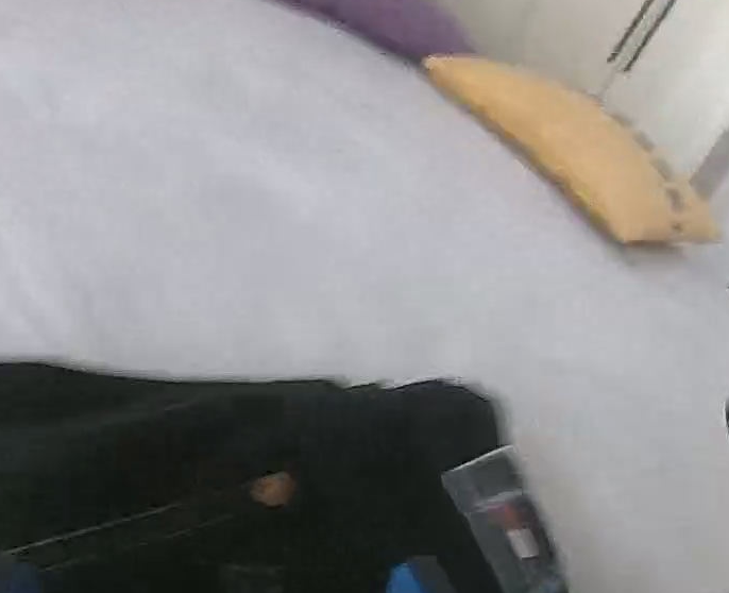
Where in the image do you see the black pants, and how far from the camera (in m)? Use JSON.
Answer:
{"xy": [147, 563], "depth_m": 0.162}

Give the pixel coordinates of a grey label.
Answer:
(508,530)

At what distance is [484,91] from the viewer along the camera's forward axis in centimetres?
85.7

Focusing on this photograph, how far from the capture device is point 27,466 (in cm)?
16.1

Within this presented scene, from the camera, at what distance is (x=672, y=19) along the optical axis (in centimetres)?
213.4

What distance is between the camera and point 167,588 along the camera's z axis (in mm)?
161

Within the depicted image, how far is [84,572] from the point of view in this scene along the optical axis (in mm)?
150

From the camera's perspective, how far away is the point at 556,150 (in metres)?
0.822

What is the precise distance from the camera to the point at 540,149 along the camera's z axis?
82.7cm
